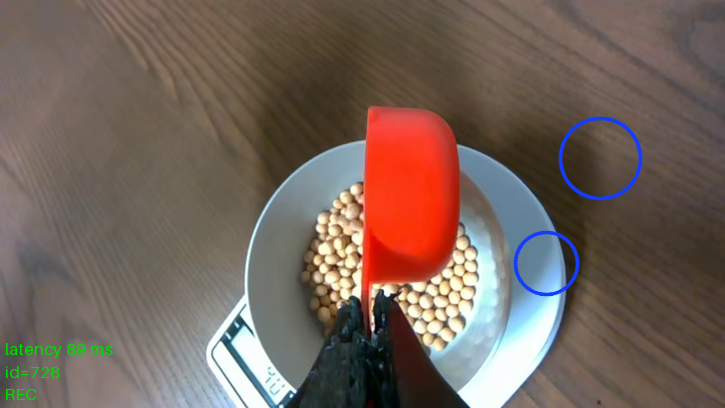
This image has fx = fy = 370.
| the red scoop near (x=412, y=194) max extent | 5.3 centimeters |
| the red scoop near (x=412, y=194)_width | 2.6 centimeters |
